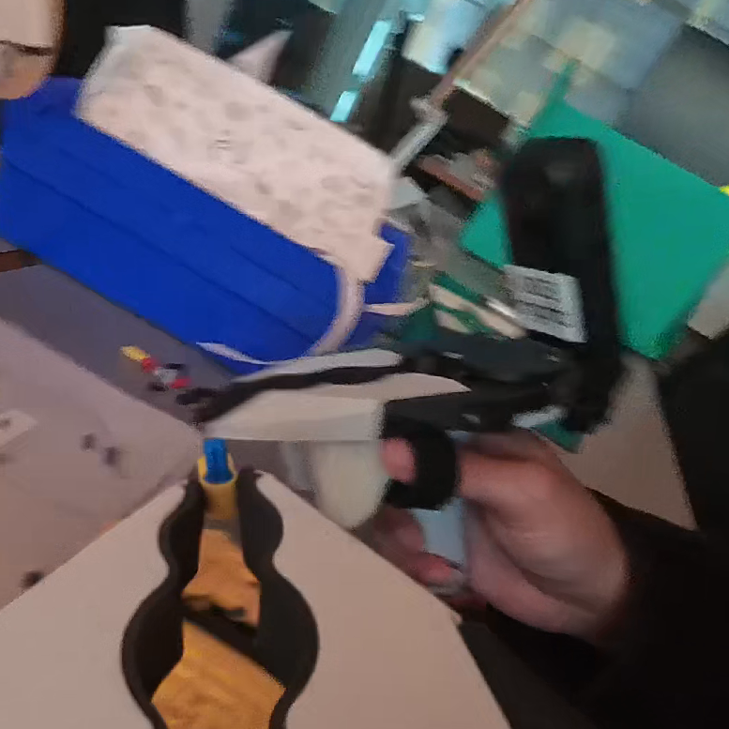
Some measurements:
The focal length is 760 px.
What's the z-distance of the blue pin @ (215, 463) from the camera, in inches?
5.5 inches.
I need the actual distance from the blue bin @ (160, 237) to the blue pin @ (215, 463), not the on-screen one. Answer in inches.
16.6 inches.
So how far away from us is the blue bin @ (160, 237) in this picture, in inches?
21.0 inches.
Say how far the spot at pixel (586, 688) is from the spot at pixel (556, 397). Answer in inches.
5.4 inches.
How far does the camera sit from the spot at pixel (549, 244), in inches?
13.5 inches.
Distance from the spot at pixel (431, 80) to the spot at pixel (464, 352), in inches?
174.8 inches.
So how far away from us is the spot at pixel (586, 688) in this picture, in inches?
13.7 inches.
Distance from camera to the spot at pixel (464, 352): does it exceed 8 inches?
Yes.
